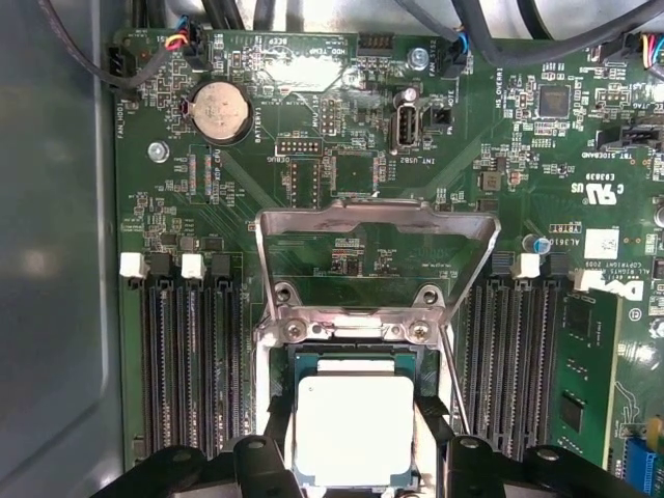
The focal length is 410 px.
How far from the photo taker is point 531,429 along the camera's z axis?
0.531ft

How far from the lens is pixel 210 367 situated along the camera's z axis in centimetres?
15.8

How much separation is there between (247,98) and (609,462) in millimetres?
203

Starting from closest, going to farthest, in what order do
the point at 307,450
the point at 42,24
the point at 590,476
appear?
the point at 590,476, the point at 42,24, the point at 307,450

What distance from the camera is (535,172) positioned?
15.6cm

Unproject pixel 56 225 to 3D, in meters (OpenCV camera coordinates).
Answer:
(-0.084, -0.009, 0.124)

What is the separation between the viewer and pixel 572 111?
0.154m

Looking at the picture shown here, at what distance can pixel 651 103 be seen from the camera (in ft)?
0.507

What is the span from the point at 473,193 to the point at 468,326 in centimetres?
5.1

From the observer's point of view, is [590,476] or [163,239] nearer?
[590,476]

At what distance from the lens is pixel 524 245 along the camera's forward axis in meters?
0.158

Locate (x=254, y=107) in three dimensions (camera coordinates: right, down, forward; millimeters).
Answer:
(-29, -54, 152)

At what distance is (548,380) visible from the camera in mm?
159

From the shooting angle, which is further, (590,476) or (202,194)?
(202,194)

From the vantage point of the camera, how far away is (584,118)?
15.5cm

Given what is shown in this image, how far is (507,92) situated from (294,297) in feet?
0.367

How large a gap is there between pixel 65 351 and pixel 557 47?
0.642 feet
